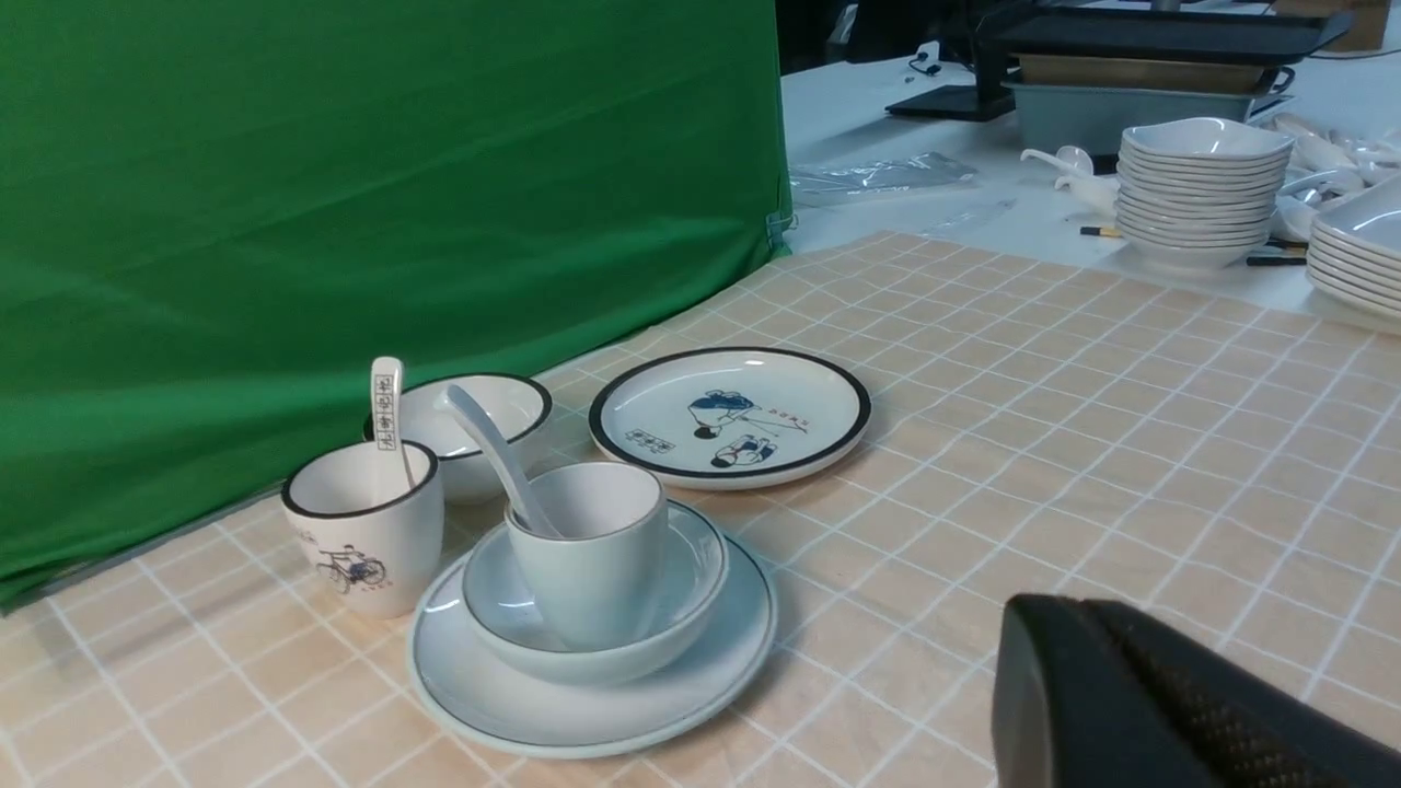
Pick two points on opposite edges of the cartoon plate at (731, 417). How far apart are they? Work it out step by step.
Actual size ≈ 18.5 cm
Opposite edges: (589, 418), (868, 418)
Size in the image = 868 − 589 = 279 px
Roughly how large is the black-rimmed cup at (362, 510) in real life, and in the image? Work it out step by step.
Actual size ≈ 9.1 cm
Opposite edges: (361, 443), (366, 615)
Size in the image = √((366 − 361)² + (615 − 443)²) = 172 px
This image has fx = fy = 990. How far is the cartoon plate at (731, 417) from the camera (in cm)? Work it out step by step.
Distance = focal length × actual size ÷ size in the image = 990 × 18.5 ÷ 279 = 65.6 cm
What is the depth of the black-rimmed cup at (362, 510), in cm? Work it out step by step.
Distance = focal length × actual size ÷ size in the image = 990 × 9.1 ÷ 172 = 52.4 cm
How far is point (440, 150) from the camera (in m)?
0.689
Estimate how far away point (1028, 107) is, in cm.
128.7
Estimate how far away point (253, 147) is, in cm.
60.1
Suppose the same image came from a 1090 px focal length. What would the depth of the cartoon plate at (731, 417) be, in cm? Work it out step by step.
Distance = focal length × actual size ÷ size in the image = 1090 × 18.5 ÷ 279 = 72.3 cm
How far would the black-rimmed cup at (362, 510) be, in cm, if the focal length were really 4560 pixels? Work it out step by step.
Distance = focal length × actual size ÷ size in the image = 4560 × 9.1 ÷ 172 = 241.3 cm
